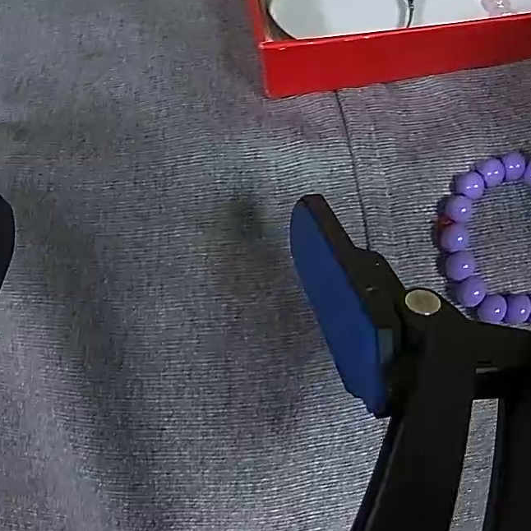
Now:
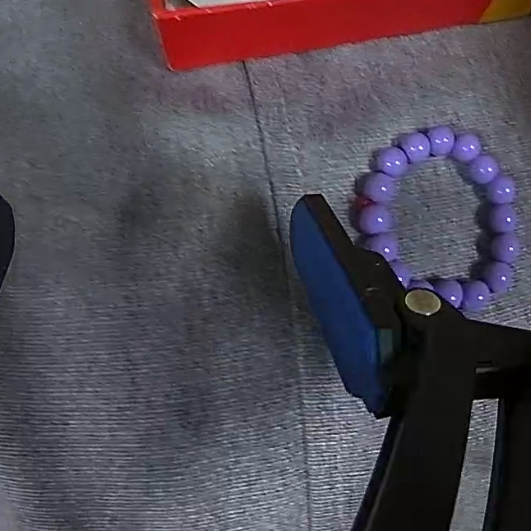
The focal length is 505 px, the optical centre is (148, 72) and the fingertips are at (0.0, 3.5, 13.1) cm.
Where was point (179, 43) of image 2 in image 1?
[278, 72]
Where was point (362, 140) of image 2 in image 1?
[444, 166]
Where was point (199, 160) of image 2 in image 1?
[296, 182]
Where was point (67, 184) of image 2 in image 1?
[172, 203]
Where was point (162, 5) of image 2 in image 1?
[263, 35]
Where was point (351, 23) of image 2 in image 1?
[433, 56]
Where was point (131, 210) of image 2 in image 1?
[233, 228]
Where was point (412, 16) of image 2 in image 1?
[488, 50]
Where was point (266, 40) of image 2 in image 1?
[357, 71]
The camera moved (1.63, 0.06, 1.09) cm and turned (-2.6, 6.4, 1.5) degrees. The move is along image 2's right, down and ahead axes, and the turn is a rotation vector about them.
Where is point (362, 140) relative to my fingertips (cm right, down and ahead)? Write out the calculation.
Same point in image 1: (444, 166)
Lens distortion: too large to triangulate
Depth by eye ≈ 14.9 cm
Right of the camera ≈ 6.8 cm
Down from the camera ≈ 2.2 cm
From the fingertips = (right, down, depth) - fingertips = (6.8, 2.2, 14.9) - (0.0, 3.5, 13.1) = (6.8, -1.3, 1.8) cm
Between the fingers? no
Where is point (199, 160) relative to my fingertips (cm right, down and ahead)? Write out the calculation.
Same point in image 1: (296, 182)
Lens distortion: too large to triangulate
Depth by eye ≈ 15.7 cm
Right of the camera = (x - centre x) × depth / focal length = (199 - 148) × 15.7 / 505 = 1.6 cm
Down from the camera = (y - centre y) × depth / focal length = (160 - 72) × 15.7 / 505 = 2.7 cm
From the fingertips = (right, down, depth) - fingertips = (1.6, 2.7, 15.7) - (0.0, 3.5, 13.1) = (1.6, -0.8, 2.6) cm
Between the fingers? no
